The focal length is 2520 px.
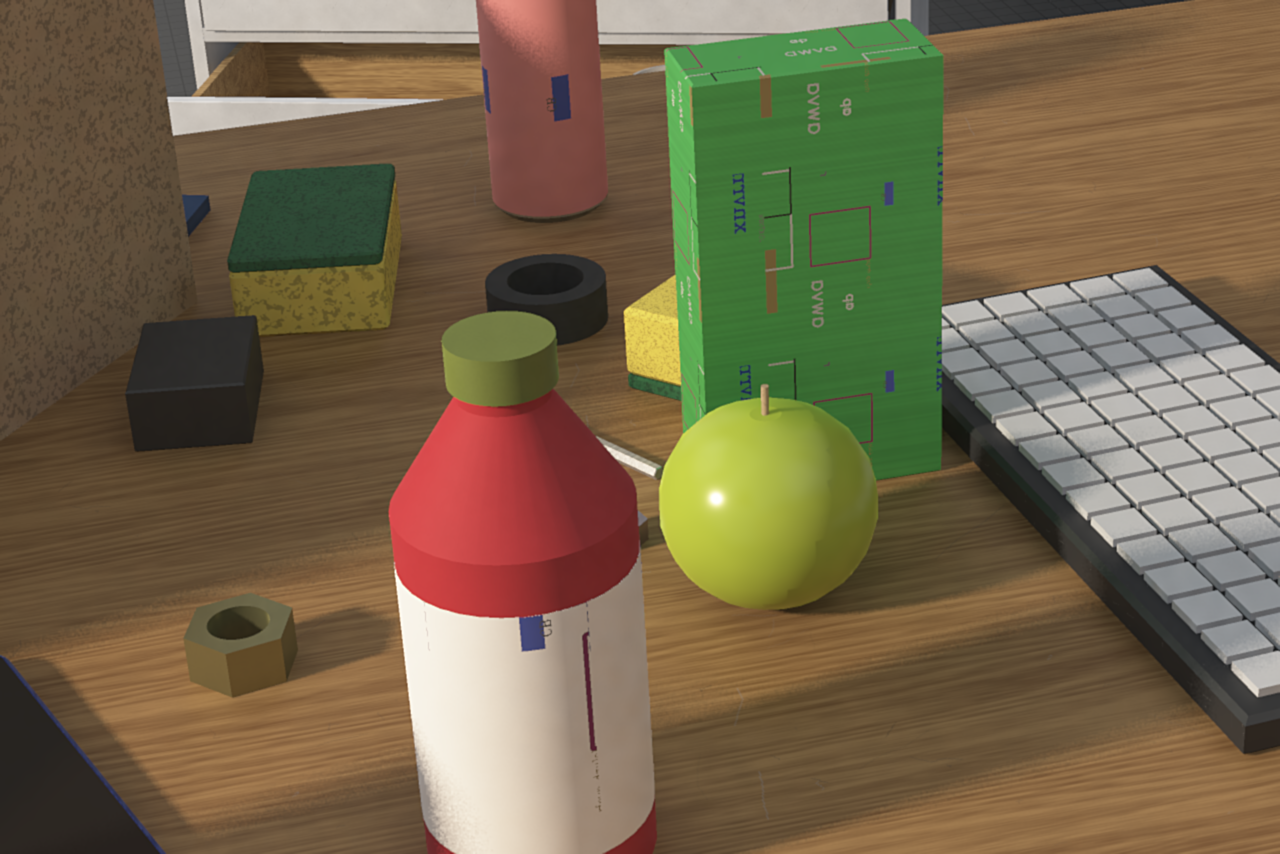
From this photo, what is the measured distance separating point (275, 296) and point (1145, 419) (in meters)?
0.360

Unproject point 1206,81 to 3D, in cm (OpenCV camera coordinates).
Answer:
(28.2, -17.2, 125.2)

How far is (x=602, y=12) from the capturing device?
237.2cm

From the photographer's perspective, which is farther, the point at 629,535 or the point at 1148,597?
the point at 1148,597

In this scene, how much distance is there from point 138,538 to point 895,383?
10.91 inches

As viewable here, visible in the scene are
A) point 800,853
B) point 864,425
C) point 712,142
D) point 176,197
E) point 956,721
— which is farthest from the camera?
point 176,197

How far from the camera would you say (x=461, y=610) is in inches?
26.15

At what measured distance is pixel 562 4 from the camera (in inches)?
42.84

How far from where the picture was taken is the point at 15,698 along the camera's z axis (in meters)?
0.802

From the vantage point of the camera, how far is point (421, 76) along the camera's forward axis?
258.1 cm

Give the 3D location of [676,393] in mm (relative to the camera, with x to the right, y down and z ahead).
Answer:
(14, -13, 976)

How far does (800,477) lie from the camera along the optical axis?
2.636 ft

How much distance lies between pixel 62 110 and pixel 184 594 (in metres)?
0.222

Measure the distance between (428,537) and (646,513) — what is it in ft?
0.809

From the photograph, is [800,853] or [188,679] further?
[188,679]

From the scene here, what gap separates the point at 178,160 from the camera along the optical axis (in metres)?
1.229

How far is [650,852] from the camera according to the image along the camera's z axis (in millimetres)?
727
